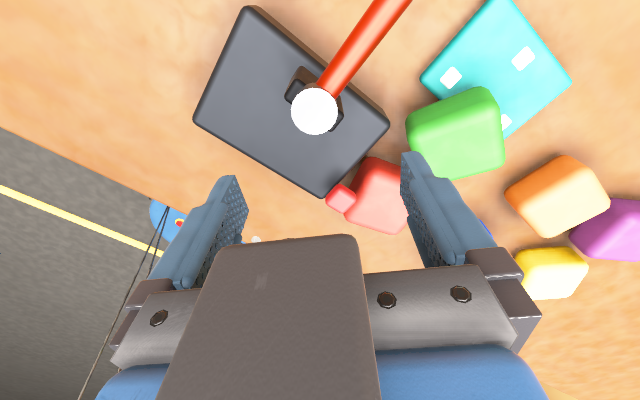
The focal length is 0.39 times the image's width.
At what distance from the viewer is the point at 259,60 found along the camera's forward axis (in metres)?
0.245

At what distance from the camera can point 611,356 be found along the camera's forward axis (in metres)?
0.703

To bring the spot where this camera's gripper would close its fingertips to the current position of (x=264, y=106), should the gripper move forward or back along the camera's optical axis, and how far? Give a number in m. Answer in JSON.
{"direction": "forward", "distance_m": 0.112}

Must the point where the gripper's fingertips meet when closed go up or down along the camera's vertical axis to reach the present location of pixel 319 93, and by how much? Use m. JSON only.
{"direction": "up", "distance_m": 0.069}

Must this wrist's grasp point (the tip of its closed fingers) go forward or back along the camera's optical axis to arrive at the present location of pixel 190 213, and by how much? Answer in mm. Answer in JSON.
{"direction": "back", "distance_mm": 31}

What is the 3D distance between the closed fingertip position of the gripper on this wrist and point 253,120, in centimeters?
15.8

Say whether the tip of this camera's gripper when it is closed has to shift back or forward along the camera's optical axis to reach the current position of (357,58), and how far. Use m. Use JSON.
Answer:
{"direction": "forward", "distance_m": 0.025}

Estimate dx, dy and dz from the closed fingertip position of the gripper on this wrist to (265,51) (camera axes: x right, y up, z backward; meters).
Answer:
(-0.049, 0.126, -0.083)

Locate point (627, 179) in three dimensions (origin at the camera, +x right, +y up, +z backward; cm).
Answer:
(43.9, 2.9, -37.7)

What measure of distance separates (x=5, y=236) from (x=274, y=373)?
7.827 ft

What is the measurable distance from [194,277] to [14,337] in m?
3.562

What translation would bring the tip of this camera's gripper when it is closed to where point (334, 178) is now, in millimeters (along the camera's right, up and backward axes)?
(18, 16, -163)

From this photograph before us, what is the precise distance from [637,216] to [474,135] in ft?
0.972

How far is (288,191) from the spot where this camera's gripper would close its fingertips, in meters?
0.240

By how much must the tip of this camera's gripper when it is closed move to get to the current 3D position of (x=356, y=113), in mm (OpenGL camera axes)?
(38, 80, -116)

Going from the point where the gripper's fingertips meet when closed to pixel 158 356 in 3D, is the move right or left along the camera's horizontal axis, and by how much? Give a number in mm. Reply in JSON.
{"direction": "left", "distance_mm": 38}

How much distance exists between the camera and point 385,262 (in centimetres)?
48.7

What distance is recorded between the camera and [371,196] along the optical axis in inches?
13.01

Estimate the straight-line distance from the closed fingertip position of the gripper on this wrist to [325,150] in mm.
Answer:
149

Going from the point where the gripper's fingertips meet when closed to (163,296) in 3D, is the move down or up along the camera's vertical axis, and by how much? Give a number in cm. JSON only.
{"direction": "down", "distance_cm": 3.8}
